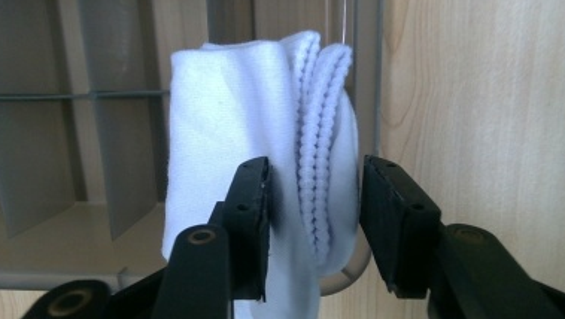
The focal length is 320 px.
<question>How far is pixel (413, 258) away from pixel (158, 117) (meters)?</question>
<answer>About 0.171 metres.</answer>
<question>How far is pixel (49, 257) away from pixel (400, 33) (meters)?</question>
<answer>About 0.212 metres.</answer>
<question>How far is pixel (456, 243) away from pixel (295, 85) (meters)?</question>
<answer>About 0.064 metres.</answer>
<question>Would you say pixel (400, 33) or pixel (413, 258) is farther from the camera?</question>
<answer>Pixel (400, 33).</answer>
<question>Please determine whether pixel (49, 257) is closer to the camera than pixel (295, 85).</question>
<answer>No.</answer>
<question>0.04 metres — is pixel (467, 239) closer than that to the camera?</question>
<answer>No.</answer>
